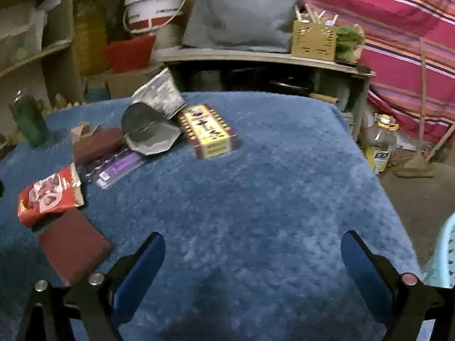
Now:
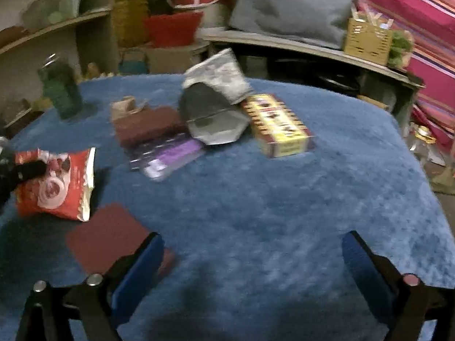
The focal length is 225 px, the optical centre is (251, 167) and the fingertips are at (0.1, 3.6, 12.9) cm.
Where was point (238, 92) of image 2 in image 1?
[173, 106]
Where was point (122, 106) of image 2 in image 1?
[79, 131]
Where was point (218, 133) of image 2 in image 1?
[156, 144]
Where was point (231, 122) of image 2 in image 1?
[167, 133]
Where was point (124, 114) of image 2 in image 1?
[80, 137]
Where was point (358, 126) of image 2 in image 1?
[288, 120]
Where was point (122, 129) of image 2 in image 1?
[78, 150]
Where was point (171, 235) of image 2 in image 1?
[111, 229]
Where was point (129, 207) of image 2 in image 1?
[83, 212]
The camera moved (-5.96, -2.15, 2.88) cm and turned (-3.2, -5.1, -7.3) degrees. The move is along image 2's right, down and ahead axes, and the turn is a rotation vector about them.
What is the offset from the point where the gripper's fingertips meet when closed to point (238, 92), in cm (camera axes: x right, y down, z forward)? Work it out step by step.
Match in image 1: (173, 106)
Lens distortion: too large to triangulate
Estimated depth ≈ 30.5 cm
Right of the camera ≈ -1.9 cm
Down from the camera ≈ -10.7 cm
From the fingertips = (right, down, depth) − fingertips = (-1.9, -10.7, 30.5) − (0.1, 3.6, 12.9) = (-2.0, -14.3, 17.6) cm
Between the fingers? no
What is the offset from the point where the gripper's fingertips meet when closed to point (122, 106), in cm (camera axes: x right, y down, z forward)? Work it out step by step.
Match in image 1: (79, 131)
Lens distortion: too large to triangulate
Estimated depth ≈ 25.8 cm
Right of the camera ≈ -17.4 cm
Down from the camera ≈ -8.2 cm
From the fingertips = (right, down, depth) − fingertips = (-17.4, -8.2, 25.8) − (0.1, 3.6, 12.9) = (-17.5, -11.8, 12.9) cm
Between the fingers? no
